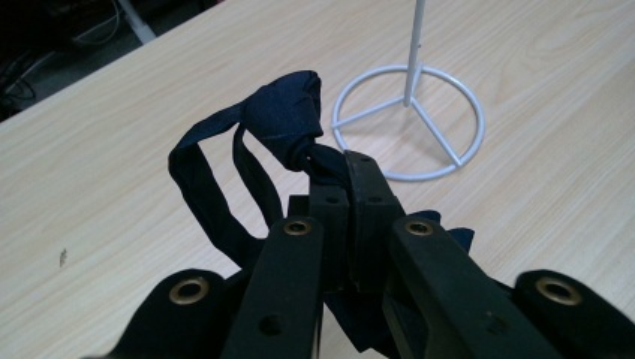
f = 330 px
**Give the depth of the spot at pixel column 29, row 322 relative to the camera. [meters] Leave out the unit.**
0.252

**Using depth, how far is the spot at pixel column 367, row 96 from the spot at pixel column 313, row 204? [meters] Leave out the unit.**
0.261

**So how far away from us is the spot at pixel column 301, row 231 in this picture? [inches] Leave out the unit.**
3.1

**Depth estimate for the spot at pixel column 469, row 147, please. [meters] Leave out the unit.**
0.282

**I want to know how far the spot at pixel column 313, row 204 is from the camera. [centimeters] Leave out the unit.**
8.8

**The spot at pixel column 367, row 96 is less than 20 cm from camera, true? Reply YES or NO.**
NO

